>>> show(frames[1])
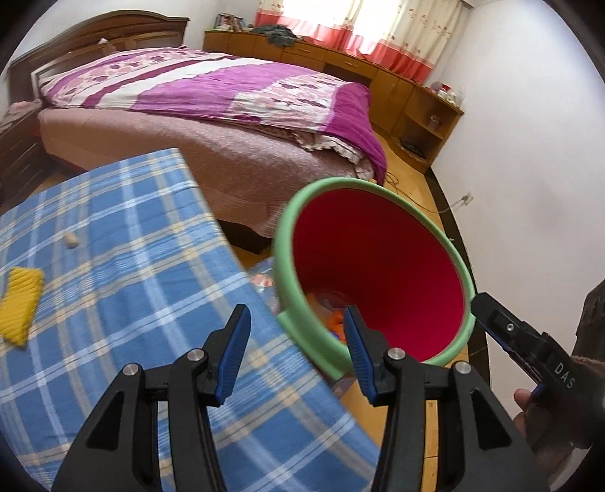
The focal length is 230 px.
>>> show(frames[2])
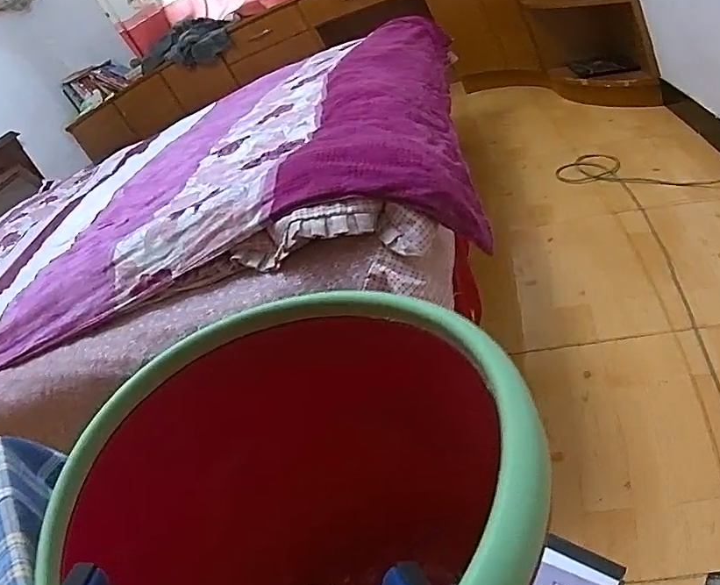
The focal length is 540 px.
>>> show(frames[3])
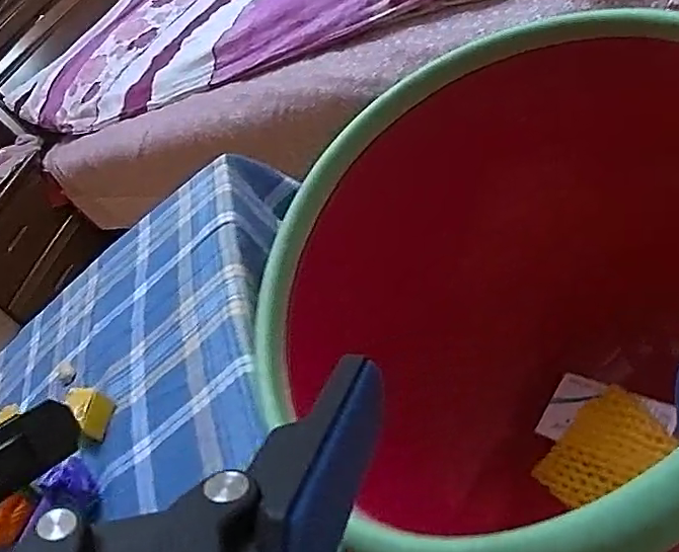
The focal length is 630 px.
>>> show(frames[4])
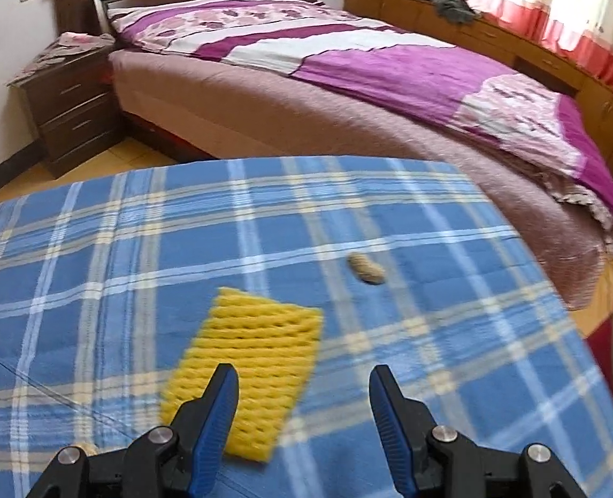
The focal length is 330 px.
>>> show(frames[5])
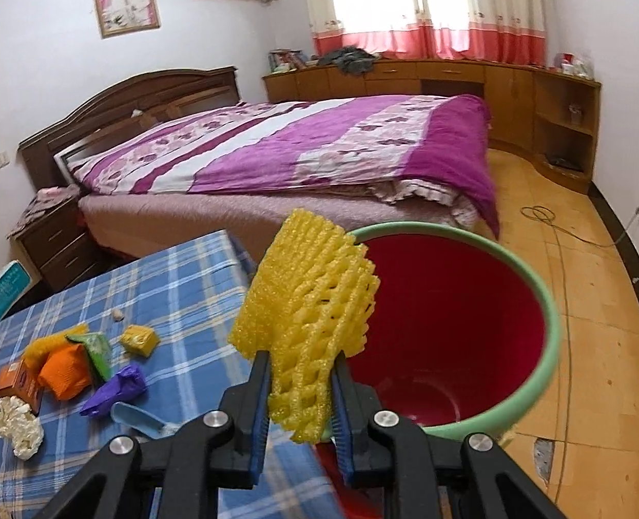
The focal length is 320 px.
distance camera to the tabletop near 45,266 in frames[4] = 7.2 inches
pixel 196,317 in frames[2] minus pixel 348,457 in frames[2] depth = 12.9 inches
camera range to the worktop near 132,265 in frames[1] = 6.9 inches
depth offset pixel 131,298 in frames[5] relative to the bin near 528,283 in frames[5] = 4.8 inches
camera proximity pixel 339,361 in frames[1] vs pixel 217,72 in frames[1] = Pixel 339,361 in frames[1]
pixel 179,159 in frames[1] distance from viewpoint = 11.5 inches
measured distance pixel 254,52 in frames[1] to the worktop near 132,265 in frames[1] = 123.0 inches
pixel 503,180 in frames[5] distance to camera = 72.1 inches
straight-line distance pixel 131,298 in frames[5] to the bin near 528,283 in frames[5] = 18.5 inches
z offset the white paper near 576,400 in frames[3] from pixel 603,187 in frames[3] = 3.1 inches
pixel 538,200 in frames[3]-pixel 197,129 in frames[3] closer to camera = Pixel 538,200 in frames[3]
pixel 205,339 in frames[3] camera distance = 13.4 inches
